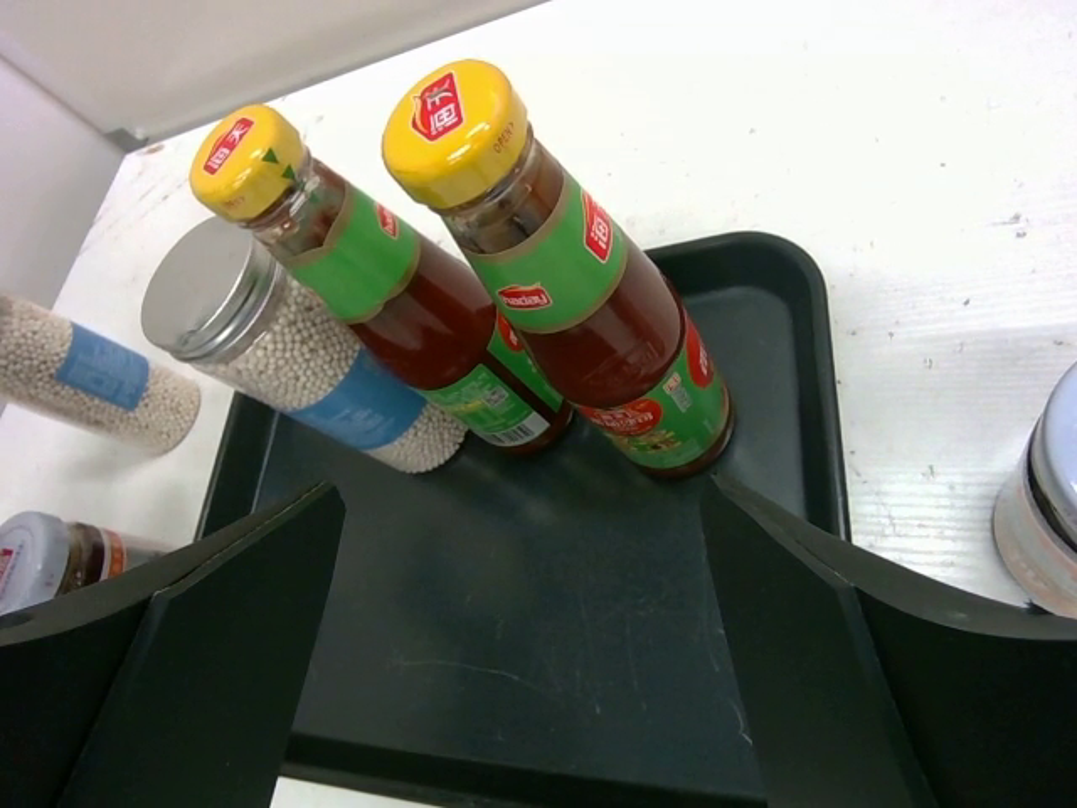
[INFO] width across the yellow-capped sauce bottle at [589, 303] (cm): 4.0
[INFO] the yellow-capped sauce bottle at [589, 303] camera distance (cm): 18.2
